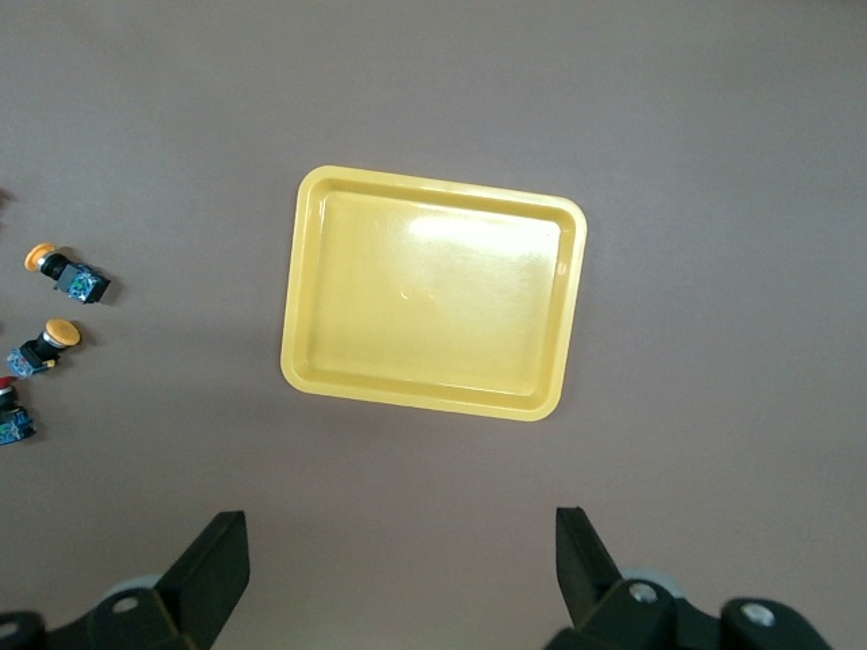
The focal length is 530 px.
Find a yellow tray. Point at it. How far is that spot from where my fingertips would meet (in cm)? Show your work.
Where the fingertips would meet: at (402, 517), depth: about 16.4 cm
Yellow tray: at (431, 291), depth: about 63.2 cm
Forward = object depth - fingertip depth = 63.2 - 16.4 = 46.8 cm
Right of the fingertips: about 0.5 cm
Down from the fingertips: about -10.2 cm
Straight-line distance = sqrt(forward^2 + right^2 + down^2) = sqrt(46.8^2 + 0.5^2 + (-10.2)^2) = 47.9 cm
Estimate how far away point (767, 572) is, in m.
0.667
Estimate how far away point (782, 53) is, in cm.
59.9
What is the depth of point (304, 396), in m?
0.645
